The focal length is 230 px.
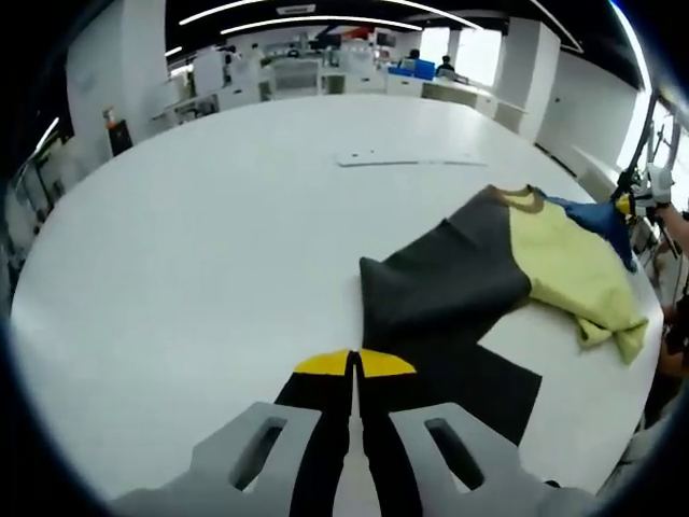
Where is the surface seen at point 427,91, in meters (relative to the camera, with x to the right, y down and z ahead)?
(0.938, -2.069, 2.226)

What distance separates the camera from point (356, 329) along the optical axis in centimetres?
15.9

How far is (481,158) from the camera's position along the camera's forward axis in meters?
0.375

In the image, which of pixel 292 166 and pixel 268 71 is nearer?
pixel 292 166

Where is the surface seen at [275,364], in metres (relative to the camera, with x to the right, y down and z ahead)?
(-0.054, 0.075, 0.138)

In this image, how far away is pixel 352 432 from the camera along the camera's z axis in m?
0.114

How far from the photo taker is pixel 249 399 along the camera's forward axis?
0.394 feet

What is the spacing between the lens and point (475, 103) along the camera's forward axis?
2.010 metres

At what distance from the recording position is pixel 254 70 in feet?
4.526

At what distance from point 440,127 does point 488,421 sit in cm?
58.7

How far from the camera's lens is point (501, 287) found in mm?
171

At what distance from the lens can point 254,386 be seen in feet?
0.416

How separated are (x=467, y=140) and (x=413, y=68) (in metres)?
2.170

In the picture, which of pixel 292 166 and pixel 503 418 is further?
pixel 292 166

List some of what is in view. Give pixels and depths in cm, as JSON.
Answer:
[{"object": "white table", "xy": [194, 237], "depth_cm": 21.1}]

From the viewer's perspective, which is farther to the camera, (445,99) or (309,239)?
(445,99)

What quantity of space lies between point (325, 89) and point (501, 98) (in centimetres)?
329.1

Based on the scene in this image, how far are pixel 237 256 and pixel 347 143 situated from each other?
0.275 m
